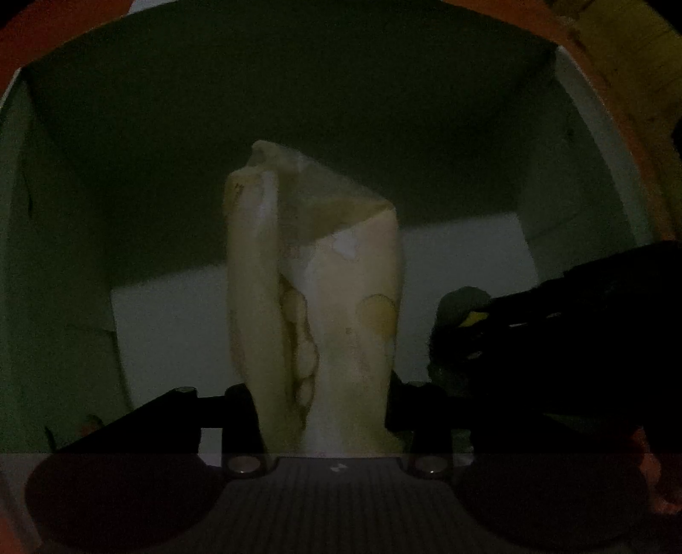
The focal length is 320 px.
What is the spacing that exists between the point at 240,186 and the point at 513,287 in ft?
0.644

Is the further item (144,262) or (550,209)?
(550,209)

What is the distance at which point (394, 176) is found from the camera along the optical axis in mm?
199

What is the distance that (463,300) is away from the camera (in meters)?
0.196

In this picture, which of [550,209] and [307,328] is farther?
[550,209]

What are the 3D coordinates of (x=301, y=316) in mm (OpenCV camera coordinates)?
(-13, 6, 101)

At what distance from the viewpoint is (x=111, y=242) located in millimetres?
154

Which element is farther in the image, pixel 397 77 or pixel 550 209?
pixel 550 209

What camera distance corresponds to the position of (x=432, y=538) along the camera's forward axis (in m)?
0.038

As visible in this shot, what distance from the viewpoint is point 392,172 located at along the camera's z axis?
199mm

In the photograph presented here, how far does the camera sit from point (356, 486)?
0.173 ft

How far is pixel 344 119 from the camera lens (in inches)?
7.75

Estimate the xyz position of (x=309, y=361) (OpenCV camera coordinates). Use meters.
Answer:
(-0.010, 0.020, 0.100)

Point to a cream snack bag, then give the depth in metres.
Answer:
[315,298], 0.104 metres

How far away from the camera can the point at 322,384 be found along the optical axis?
10.0 cm

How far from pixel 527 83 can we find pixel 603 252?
0.478 feet

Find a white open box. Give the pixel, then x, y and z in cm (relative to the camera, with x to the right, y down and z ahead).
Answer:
(170, 333), at (-9.3, 1.9, 15.4)

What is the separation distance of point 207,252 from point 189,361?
2.39 inches

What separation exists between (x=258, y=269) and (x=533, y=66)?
245mm
